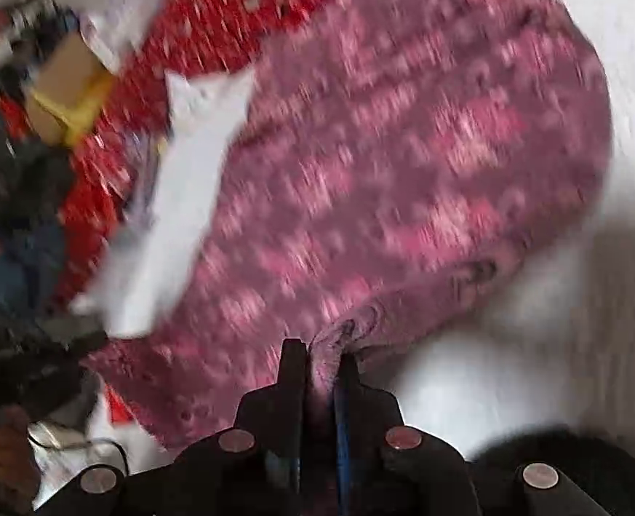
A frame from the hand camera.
Query: What distance is the cardboard box from the camera at? Give it in inches. Write 'absent' for anything that's not in the picture.
Result: ~39.5 inches
Query: does point (421, 175) exceed 6.8 inches in distance from the camera
Answer yes or no.
Result: yes
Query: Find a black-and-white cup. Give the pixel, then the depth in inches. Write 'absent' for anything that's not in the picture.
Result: absent
